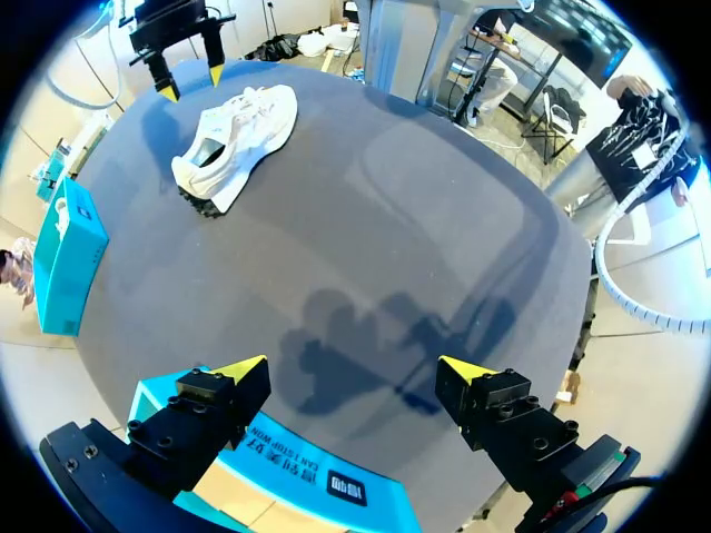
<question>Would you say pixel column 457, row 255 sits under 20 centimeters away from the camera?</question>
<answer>Nope.</answer>
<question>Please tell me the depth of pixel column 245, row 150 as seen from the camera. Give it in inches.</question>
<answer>12.1 inches.</answer>
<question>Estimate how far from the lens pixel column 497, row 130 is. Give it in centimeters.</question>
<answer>Around 144.8 centimeters.</answer>
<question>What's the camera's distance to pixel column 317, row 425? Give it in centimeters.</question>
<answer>Looks like 27.3 centimeters.</answer>
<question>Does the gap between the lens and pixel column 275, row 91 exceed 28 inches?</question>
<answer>Nope.</answer>
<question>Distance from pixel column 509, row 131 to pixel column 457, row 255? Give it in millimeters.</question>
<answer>My estimate is 1987 millimeters.</answer>
